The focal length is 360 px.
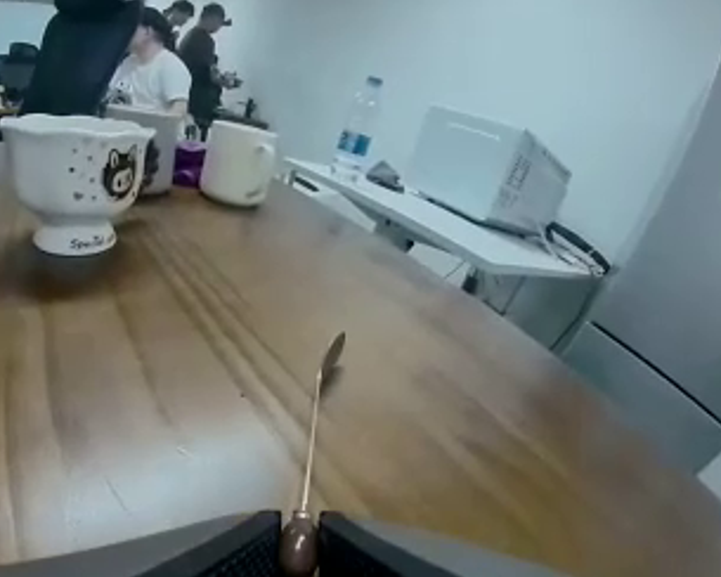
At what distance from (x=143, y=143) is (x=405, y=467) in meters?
0.246

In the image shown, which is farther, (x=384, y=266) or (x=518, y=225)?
(x=518, y=225)

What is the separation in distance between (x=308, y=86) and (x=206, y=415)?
9.305 feet

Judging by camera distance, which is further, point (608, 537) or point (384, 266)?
point (384, 266)

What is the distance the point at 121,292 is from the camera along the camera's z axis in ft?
0.613

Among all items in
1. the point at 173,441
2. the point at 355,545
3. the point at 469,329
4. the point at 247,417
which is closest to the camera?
the point at 355,545

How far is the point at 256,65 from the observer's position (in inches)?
115.02

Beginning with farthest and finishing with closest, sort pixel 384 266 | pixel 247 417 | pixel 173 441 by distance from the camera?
pixel 384 266 → pixel 247 417 → pixel 173 441

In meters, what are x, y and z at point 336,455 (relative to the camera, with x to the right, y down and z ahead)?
(-0.009, 0.071, 0.141)

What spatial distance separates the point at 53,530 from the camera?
6.6 centimetres

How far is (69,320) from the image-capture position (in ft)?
0.486

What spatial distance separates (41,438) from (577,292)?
4.966 feet

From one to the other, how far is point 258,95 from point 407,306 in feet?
10.571

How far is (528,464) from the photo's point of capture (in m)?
0.181

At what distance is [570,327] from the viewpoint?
1.269 meters

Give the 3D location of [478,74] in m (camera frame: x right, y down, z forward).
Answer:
(0.590, -1.048, 1.657)

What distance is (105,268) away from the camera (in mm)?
203

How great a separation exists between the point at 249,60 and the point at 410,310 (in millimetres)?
3587

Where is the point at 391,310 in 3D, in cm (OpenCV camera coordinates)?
(2.6, 1.8, 29.7)

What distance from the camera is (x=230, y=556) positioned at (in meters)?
0.067

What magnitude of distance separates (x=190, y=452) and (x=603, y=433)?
29.9cm

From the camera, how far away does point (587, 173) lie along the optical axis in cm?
136.7
